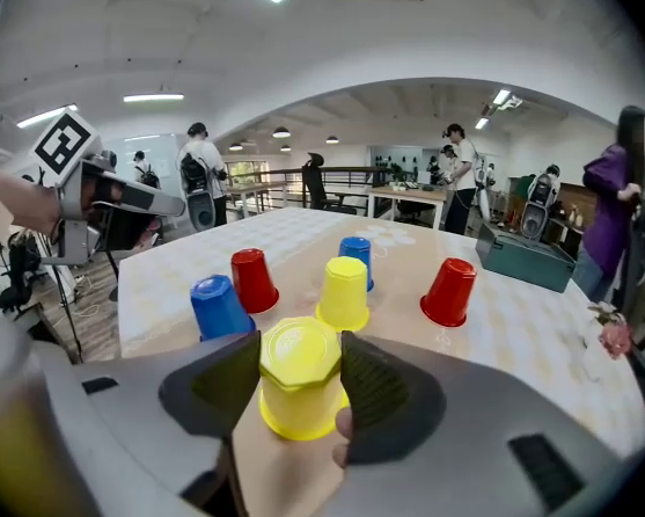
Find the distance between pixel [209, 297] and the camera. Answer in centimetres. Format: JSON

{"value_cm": 14.5}

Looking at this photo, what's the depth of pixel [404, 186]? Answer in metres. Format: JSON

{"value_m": 1.732}

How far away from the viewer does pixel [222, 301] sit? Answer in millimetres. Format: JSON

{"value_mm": 153}

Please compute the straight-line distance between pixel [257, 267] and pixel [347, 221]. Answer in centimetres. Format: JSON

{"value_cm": 48.0}

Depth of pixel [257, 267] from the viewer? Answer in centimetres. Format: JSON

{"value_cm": 21.7}

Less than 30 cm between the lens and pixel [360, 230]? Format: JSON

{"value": false}

